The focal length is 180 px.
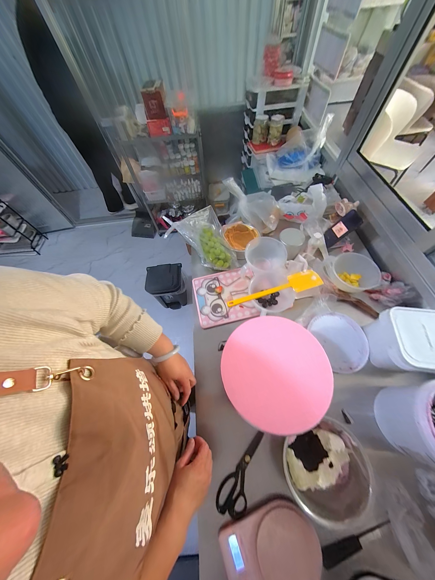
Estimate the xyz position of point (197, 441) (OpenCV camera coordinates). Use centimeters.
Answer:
(-4.6, 35.6, 43.2)

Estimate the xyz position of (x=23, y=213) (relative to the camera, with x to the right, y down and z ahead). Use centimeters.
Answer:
(-188.6, -74.0, 179.1)

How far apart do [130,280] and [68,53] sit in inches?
64.77

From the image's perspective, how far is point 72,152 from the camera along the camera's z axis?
2.002 metres

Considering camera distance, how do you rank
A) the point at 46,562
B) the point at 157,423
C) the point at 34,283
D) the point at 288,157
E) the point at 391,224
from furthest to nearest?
the point at 288,157 → the point at 391,224 → the point at 157,423 → the point at 34,283 → the point at 46,562

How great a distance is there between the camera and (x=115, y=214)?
2010mm

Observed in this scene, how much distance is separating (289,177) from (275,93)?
53.4 centimetres

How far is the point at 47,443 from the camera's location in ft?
0.639

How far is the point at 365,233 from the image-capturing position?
2.671ft

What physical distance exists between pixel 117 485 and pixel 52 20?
7.667ft

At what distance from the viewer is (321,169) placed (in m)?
1.105

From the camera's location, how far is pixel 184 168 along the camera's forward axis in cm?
151.3

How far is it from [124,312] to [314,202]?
812 mm

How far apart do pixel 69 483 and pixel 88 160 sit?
230.6 cm

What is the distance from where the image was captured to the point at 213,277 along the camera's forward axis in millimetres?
776

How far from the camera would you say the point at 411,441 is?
0.461 meters

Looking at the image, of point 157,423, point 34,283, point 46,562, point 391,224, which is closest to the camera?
point 46,562

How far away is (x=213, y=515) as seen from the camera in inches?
28.62

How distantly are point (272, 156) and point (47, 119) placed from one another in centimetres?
221.8

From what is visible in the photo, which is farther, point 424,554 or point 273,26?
point 273,26

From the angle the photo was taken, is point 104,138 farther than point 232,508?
Yes

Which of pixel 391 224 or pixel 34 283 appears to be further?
pixel 391 224

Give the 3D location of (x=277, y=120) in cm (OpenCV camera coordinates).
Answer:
(35.9, -101.8, 110.3)
